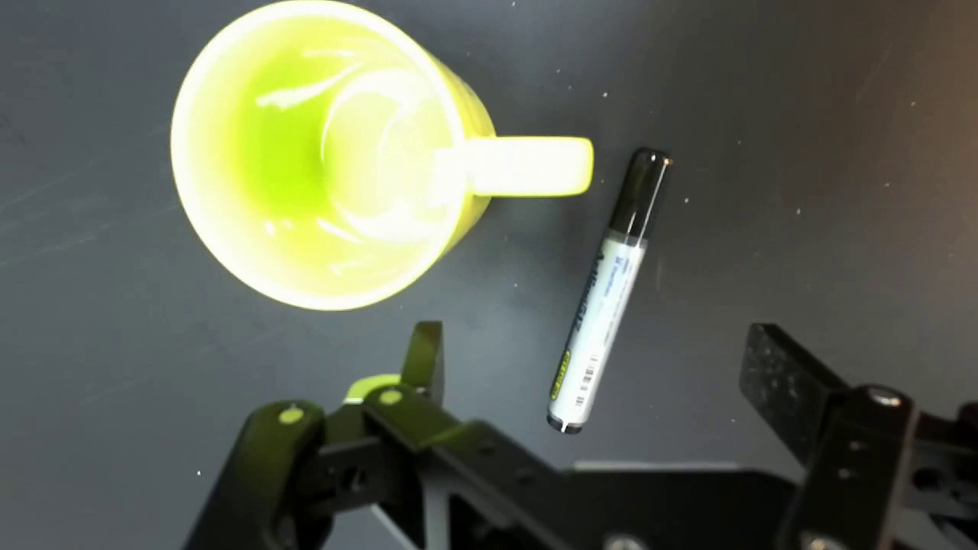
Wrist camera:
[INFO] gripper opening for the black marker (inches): 0.7
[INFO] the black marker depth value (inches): 9.3
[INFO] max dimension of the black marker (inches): 5.0
